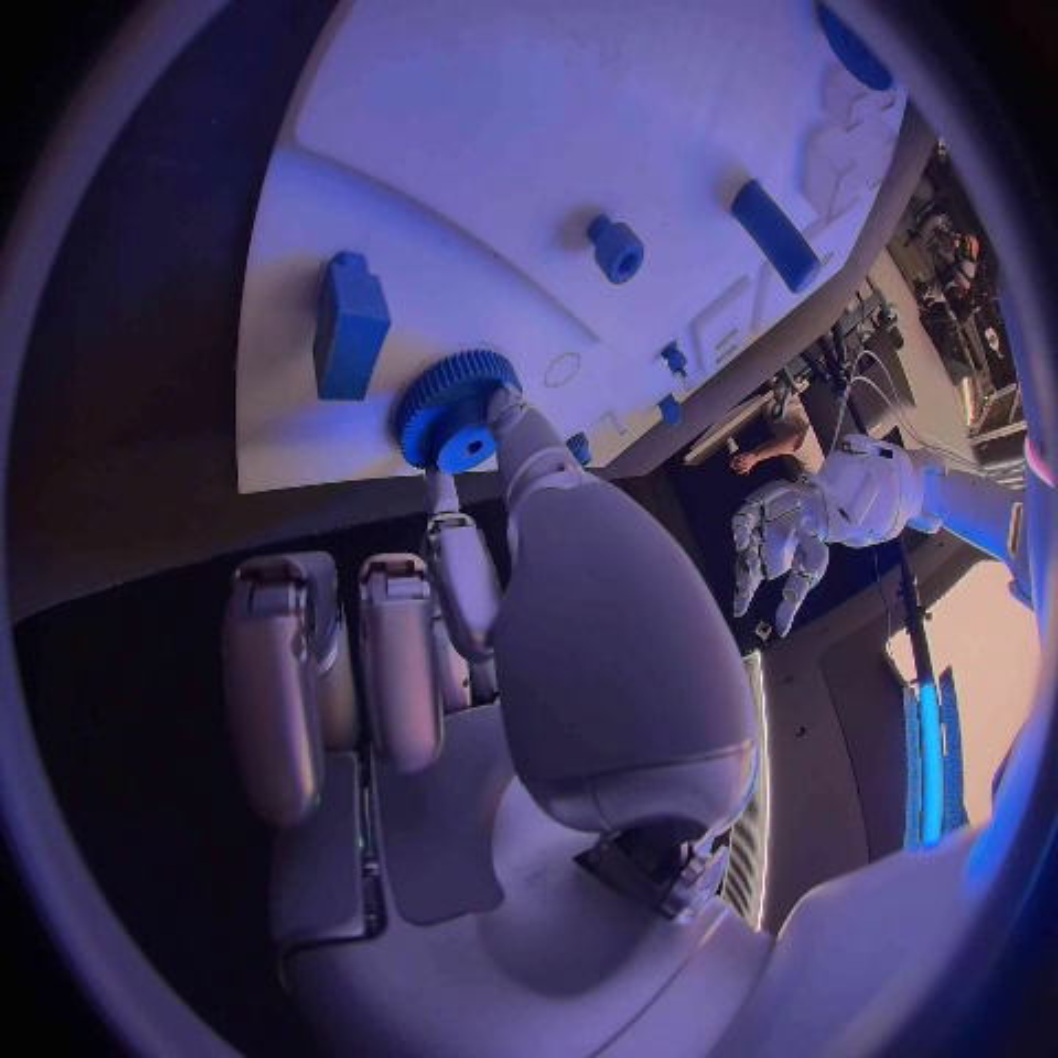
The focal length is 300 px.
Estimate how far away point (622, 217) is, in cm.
6.9
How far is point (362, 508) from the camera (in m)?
0.17
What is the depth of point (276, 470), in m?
0.10
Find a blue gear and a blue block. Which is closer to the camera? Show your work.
Blue gear: pixel (441, 419), depth ≈ 11.4 cm
Blue block: pixel (353, 318), depth ≈ 4.8 cm
Compare the depths: 4.8 < 11.4
Closer to the camera: blue block
